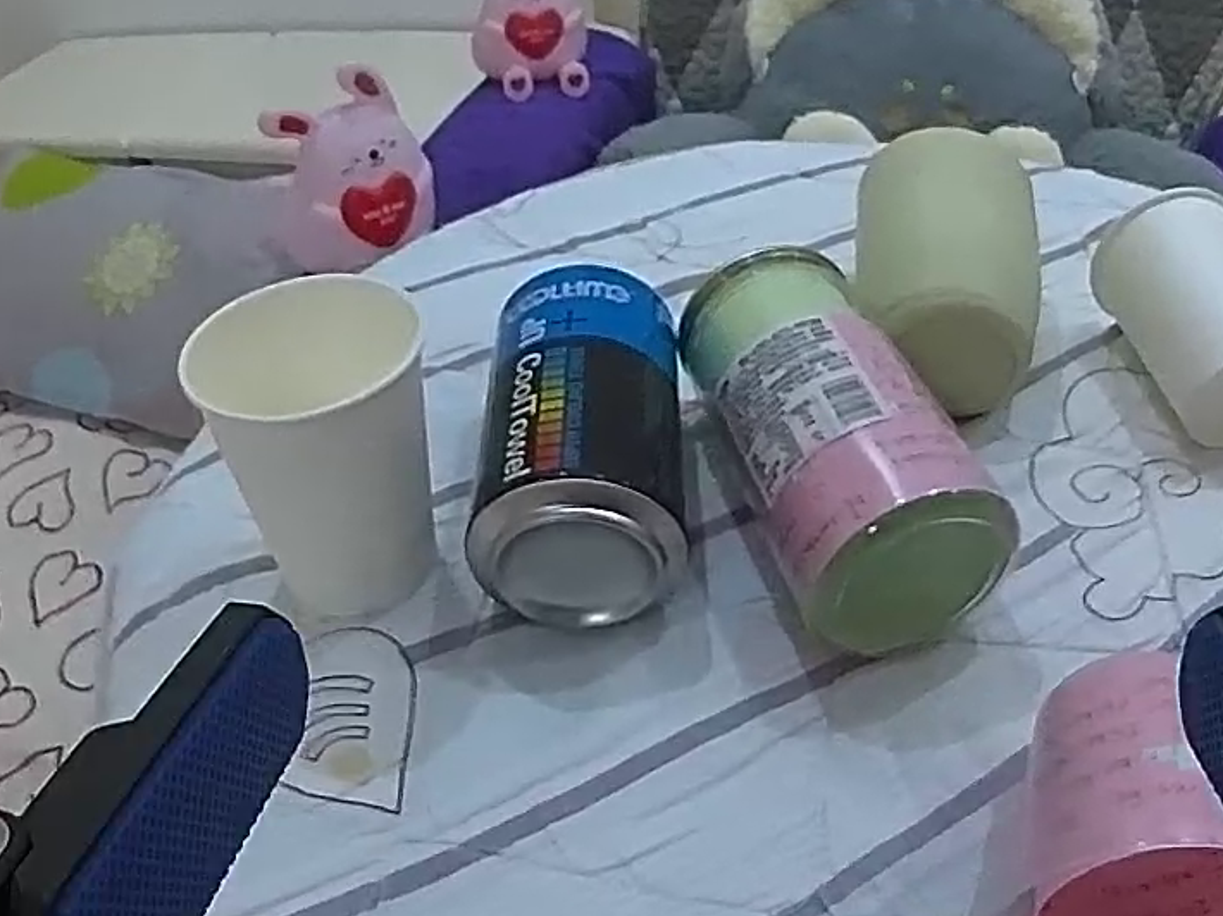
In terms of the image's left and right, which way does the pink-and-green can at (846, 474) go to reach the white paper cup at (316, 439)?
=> Left.
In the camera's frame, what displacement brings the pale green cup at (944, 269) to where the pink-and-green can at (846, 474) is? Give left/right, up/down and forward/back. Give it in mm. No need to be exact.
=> Left by 45 mm, then down by 59 mm, then back by 93 mm.
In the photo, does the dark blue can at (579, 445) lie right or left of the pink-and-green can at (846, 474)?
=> Left.
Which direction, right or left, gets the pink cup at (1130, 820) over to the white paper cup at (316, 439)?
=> Left.
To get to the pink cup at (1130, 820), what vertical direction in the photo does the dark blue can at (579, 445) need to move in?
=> Down.
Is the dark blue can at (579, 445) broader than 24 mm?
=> Yes.
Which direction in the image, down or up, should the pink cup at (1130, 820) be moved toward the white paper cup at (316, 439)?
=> Up.
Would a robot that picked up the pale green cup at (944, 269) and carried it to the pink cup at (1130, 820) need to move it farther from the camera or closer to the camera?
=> Closer.
